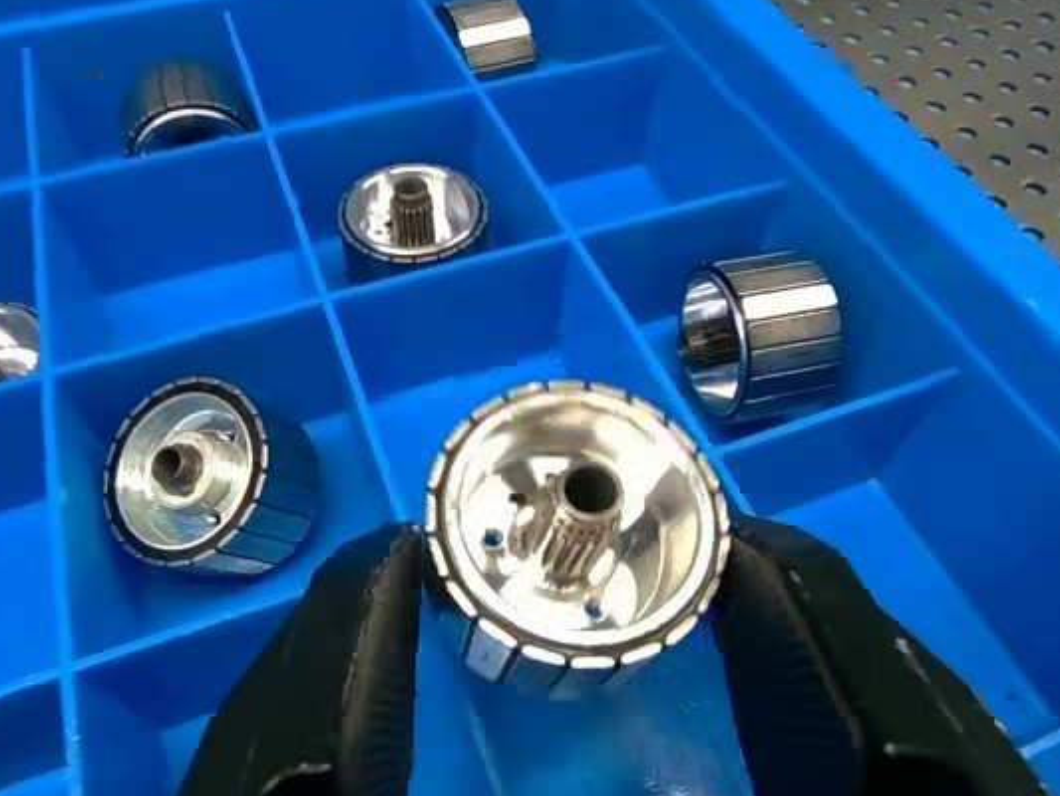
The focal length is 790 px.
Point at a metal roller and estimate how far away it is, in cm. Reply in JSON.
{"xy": [577, 522], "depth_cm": 10.0}
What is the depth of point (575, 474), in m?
0.102
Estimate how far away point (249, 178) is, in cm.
18.4
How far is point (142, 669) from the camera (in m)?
0.117
